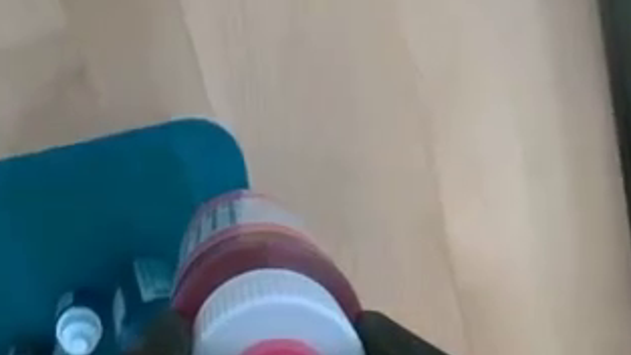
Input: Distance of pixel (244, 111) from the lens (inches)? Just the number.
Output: 11.5
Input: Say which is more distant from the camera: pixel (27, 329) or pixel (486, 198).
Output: pixel (486, 198)
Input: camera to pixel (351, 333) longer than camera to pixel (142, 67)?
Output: No.
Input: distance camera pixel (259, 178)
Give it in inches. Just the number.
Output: 11.7
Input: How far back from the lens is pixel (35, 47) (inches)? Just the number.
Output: 10.2
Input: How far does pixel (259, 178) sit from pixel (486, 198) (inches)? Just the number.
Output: 4.6
